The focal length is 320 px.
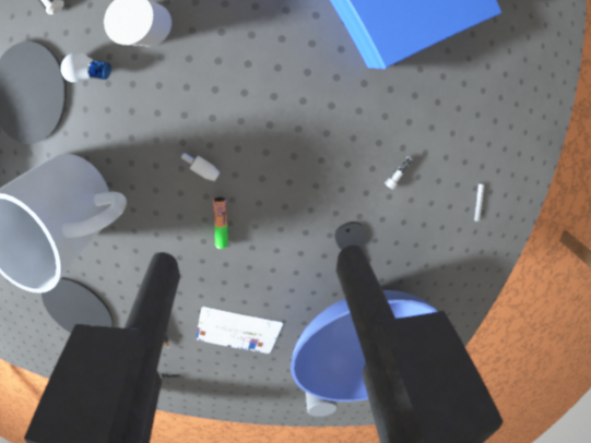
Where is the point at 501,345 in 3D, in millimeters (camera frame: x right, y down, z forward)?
(1245, 734, 1564)

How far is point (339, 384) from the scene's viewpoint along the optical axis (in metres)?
0.341

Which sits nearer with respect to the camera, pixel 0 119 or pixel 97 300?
pixel 0 119

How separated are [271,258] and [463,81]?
0.229 metres

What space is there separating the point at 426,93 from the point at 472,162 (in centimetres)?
8.0

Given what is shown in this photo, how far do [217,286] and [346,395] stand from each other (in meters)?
0.196

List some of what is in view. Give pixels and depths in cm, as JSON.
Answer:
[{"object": "battery", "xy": [221, 222], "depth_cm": 25.8}, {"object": "bulb", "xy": [84, 68], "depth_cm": 17.9}, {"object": "plug", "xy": [201, 167], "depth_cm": 23.3}, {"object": "mug", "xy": [54, 207], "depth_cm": 17.4}, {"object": "key", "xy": [350, 235], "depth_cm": 28.1}, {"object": "bolt", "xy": [398, 175], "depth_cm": 25.4}]

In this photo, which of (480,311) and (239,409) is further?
(239,409)

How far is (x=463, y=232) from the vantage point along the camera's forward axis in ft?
0.971

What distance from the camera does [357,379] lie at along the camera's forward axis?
34.7 centimetres

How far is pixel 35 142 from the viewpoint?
213 millimetres

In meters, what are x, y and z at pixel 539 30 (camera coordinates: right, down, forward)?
(0.236, -0.171, 0.205)

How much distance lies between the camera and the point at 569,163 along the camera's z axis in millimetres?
1050

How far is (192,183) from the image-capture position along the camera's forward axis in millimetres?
251

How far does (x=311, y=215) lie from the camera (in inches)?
10.74

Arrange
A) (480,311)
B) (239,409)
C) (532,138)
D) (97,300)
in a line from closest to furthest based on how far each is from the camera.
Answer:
(532,138)
(97,300)
(480,311)
(239,409)

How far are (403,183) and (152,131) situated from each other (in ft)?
0.693

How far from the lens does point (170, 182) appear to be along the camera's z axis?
0.249m
